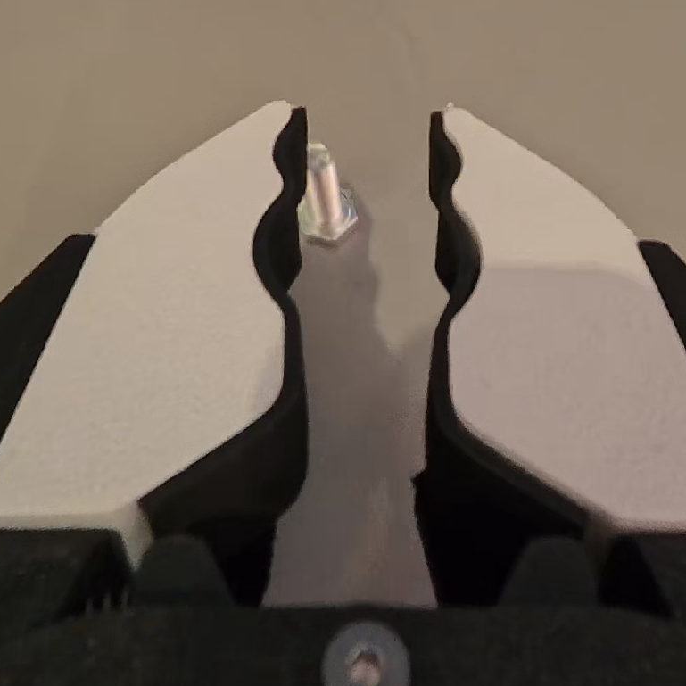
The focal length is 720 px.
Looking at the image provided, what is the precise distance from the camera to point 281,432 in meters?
0.07

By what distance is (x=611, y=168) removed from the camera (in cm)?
20.8

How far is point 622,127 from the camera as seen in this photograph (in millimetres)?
211

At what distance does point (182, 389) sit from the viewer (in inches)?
3.03

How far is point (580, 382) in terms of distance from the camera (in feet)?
0.25

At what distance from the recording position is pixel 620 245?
0.299ft
